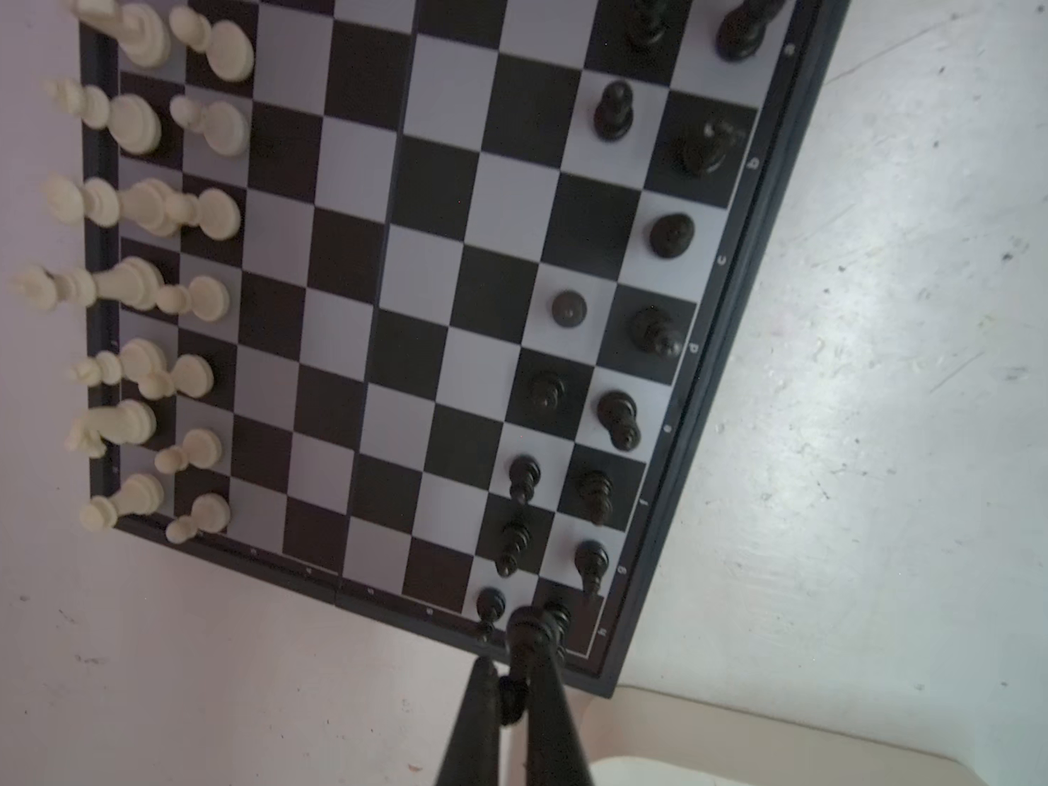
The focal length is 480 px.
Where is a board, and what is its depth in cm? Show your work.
Position in the image: (431, 189)
Opposite edges: (85, 134), (728, 351)
Apparent span = √((728 − 85)² + (351 − 134)²) = 679 px
Real span ≈ 24.9 cm
Depth = focal length × real span / apparent span = 480 × 24.9 / 679 = 17.6 cm
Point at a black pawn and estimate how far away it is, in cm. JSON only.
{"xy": [615, 104], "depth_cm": 14.2}
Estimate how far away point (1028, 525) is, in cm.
17.6
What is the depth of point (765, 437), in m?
0.184
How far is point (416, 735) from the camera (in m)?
0.250
